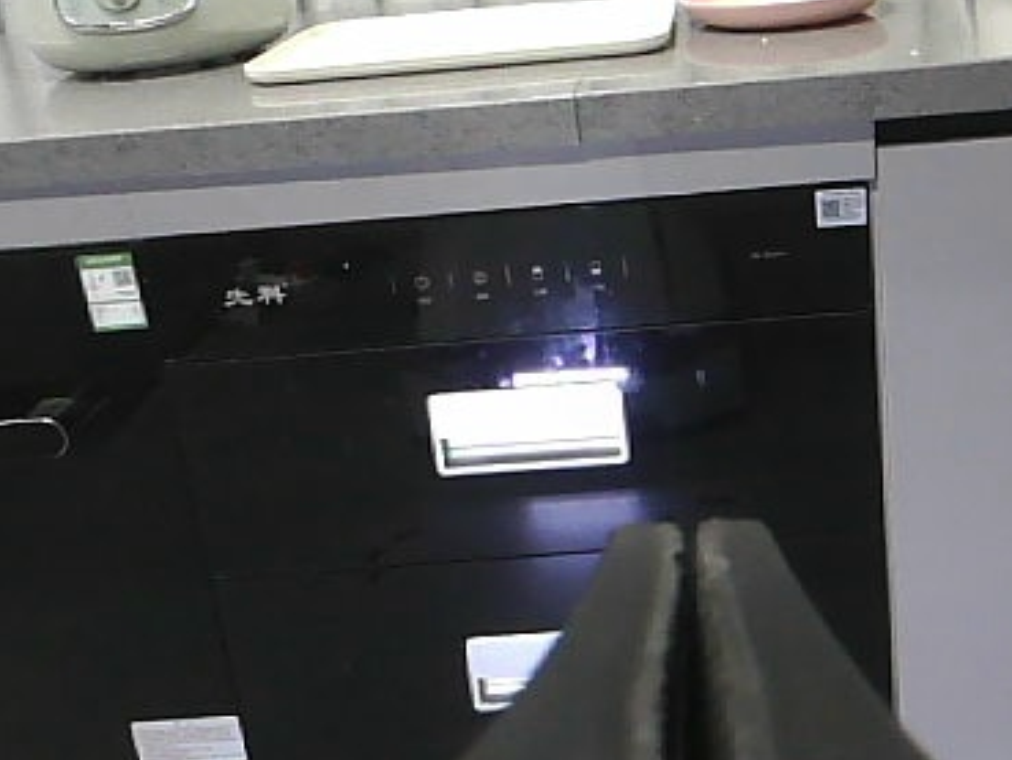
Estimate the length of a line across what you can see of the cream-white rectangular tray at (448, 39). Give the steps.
True span ≈ 38.0 cm
Edges: (260, 55), (673, 20)
Span in the image = √((673 - 260)² + (55 - 20)²) = 414 px
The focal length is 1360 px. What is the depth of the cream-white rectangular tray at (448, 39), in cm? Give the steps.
Distance from the camera = focal length × true span / span in the image = 1360 × 38.0 / 414 = 124.8 cm
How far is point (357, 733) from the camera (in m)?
1.26
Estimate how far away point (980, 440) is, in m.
1.14
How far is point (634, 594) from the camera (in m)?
0.10
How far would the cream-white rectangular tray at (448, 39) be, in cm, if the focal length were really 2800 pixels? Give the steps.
Distance from the camera = focal length × true span / span in the image = 2800 × 38.0 / 414 = 257.0 cm
